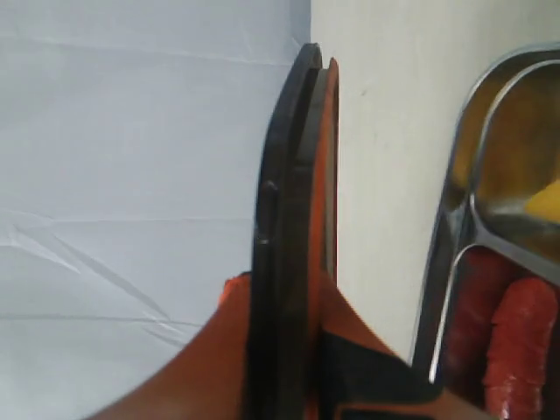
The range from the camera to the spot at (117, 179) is 615 mm.
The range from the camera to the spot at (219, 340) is 81 mm.
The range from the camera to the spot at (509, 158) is 222 mm.
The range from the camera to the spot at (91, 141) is 609 mm.
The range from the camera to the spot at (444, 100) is 327 mm.
